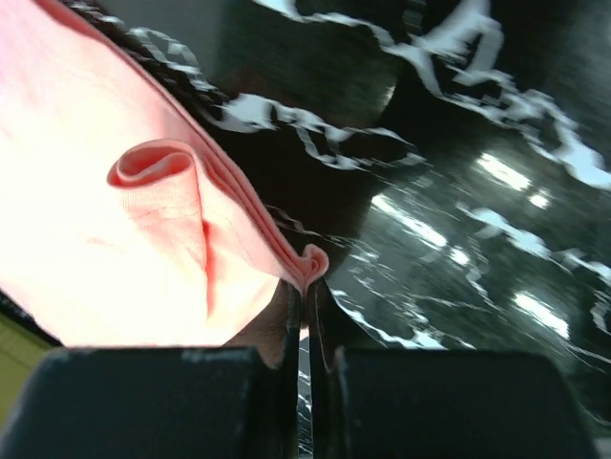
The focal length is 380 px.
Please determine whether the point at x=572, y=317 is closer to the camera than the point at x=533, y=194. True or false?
False.
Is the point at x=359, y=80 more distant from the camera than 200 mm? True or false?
False.
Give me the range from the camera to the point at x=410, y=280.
About 173 mm.
